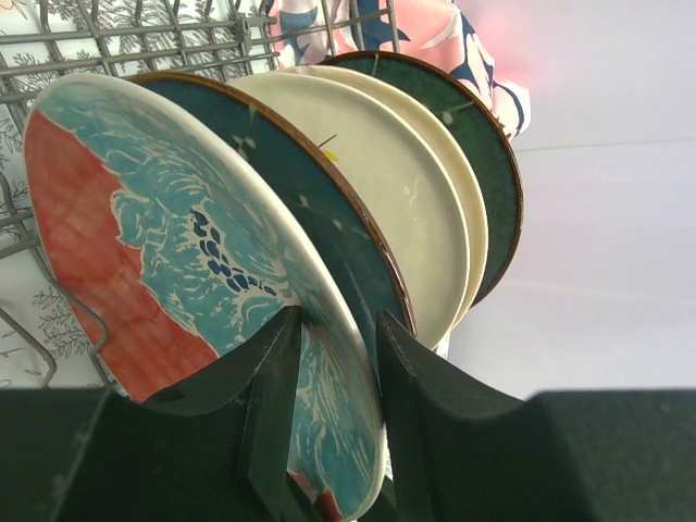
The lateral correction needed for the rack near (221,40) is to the left.
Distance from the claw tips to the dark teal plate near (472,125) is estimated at 17.6 cm.
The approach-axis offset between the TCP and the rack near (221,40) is 25.9 cm.
